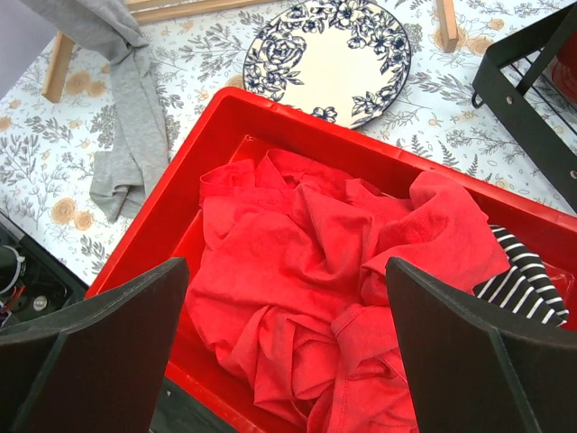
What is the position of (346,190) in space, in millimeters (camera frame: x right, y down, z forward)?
(55, -28, 336)

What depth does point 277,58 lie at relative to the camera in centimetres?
49.0

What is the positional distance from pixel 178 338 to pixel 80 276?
0.176 m

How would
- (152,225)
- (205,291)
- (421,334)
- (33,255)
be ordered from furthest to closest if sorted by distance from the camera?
(33,255)
(152,225)
(205,291)
(421,334)

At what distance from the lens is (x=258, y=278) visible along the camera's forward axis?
1.128ft

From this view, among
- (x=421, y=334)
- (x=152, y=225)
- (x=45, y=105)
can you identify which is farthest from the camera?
(x=45, y=105)

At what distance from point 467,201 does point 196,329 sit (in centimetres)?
28.5

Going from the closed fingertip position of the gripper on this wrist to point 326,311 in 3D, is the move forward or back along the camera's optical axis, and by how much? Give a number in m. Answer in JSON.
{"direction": "forward", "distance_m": 0.147}

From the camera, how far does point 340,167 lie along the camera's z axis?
0.413m

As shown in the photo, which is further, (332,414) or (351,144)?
(351,144)

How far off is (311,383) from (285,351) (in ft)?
0.108

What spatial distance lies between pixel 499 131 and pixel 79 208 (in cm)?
55.3

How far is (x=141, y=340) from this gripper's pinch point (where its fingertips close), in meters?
0.064

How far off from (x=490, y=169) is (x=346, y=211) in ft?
0.698

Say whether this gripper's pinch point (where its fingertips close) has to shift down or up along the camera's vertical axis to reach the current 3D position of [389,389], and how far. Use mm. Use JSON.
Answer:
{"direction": "down", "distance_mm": 110}

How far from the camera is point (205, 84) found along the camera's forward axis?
514 mm

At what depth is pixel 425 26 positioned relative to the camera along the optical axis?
0.469m

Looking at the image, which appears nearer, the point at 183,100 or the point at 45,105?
the point at 183,100

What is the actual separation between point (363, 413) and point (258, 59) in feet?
1.445

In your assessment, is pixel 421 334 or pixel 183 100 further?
pixel 183 100

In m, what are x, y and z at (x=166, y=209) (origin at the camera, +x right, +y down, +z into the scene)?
(-0.138, -0.012, 0.397)

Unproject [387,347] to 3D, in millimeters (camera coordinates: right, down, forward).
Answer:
(68, 88, 245)

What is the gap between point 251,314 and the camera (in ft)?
1.148

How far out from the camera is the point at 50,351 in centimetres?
6.4

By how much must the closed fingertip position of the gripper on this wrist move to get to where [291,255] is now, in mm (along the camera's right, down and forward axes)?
(4, 14, 184)

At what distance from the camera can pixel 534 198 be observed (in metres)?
0.378

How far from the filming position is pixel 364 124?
42.0 centimetres
